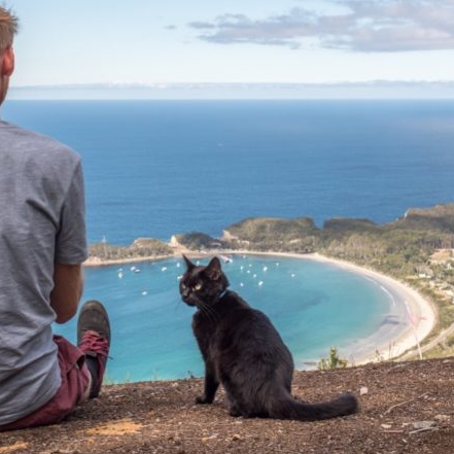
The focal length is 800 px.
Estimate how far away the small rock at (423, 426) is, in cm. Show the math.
Edge pixels: (412, 427), (436, 423)
Real size ≈ 11.6 cm
Size in the image = √((436 - 412)² + (427 - 423)²) = 24 px
Depth = focal length × real size / size in the image = 800 × 11.6 / 24 = 386.7 cm
